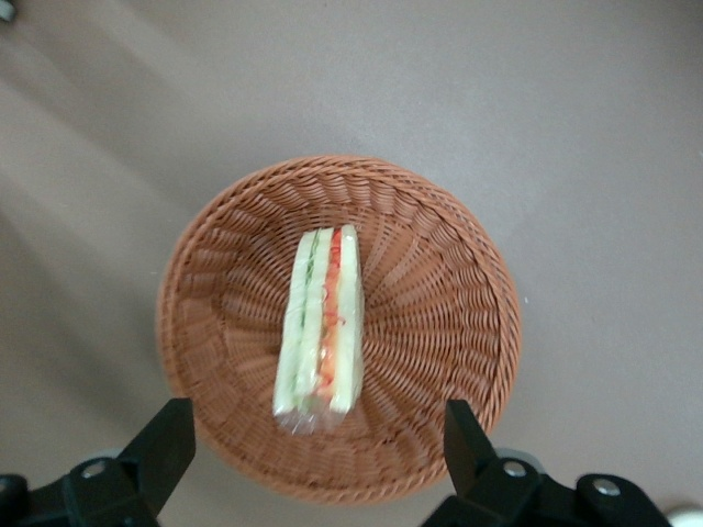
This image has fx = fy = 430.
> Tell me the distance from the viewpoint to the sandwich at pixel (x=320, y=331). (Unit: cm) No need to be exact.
29 centimetres
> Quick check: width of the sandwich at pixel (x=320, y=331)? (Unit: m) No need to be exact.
0.05 metres
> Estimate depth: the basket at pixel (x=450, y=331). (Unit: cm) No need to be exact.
38 centimetres
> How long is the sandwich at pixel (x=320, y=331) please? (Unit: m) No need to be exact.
0.16 metres
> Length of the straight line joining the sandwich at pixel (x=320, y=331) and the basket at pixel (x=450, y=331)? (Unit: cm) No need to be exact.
14 centimetres
